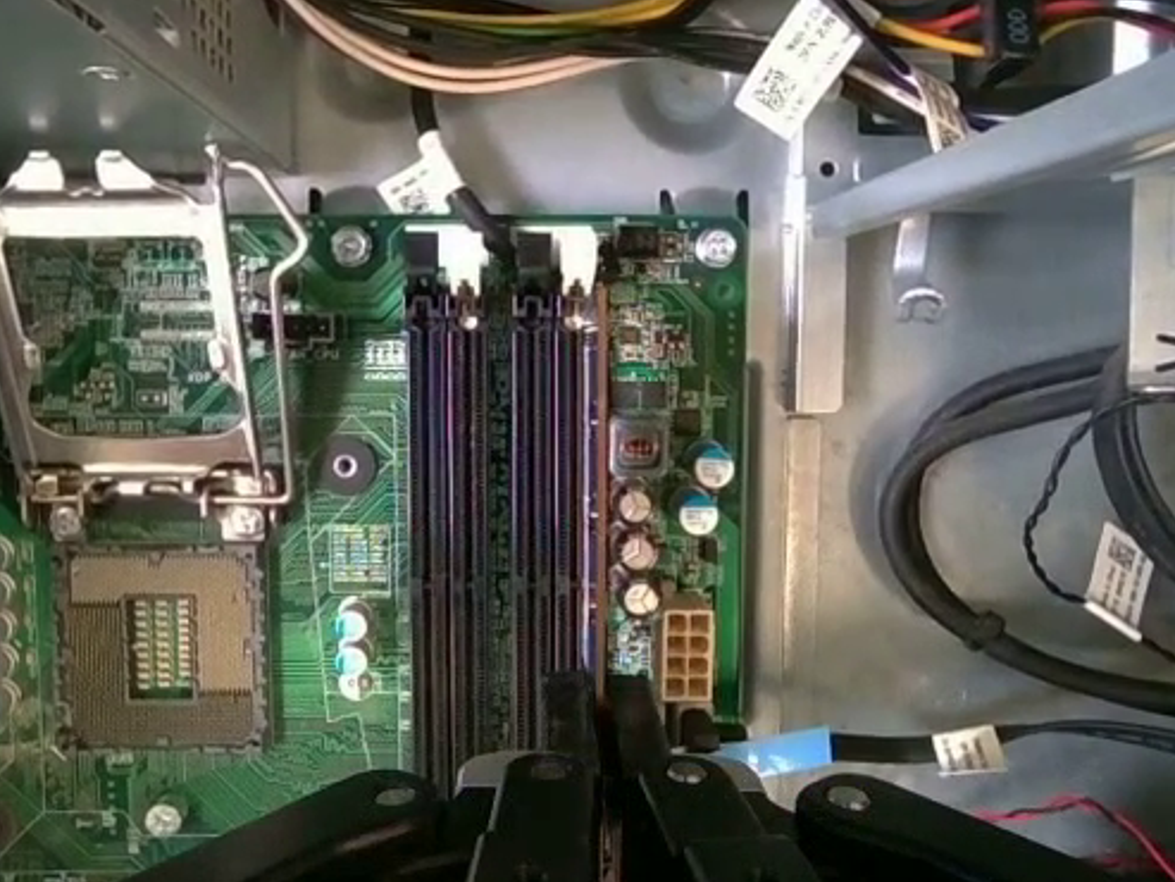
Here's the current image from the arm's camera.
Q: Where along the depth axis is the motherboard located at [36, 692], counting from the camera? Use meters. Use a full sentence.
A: The camera sees the motherboard located at [36, 692] at a depth of 0.191 m.
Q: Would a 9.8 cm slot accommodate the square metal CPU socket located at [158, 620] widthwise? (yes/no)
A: Yes
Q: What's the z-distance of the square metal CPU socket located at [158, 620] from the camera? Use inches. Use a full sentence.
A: The camera sees the square metal CPU socket located at [158, 620] at a depth of 7.5 in.
